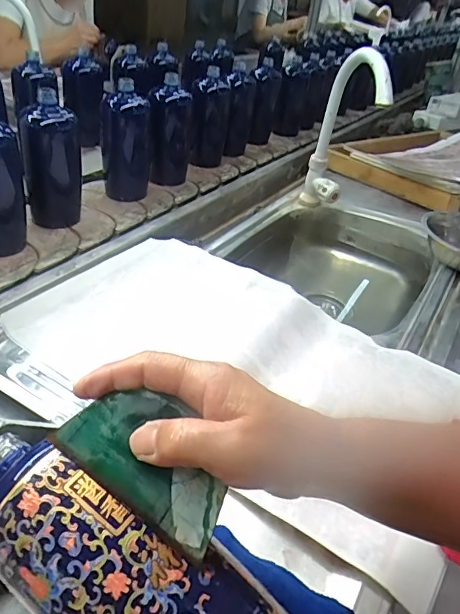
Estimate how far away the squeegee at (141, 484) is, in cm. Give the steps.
Edge pixels: (60, 427), (206, 553)
True span: about 10.0 cm
Span in pixels = sqrt((206 - 60)^2 + (553 - 427)^2) = 193 px
Focal length: about 470 px
Distance from the camera = focal length * true span / span in pixels = 470 * 10.0 / 193 = 24.4 cm
